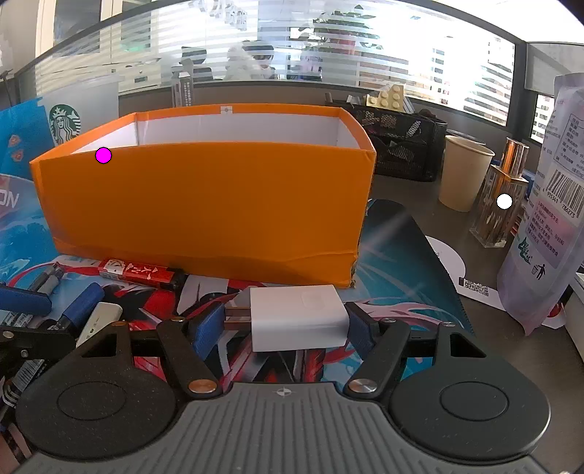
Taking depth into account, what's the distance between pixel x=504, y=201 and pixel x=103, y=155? 0.373 m
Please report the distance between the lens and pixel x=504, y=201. 0.222 m
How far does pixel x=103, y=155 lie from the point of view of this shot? 0.149 m
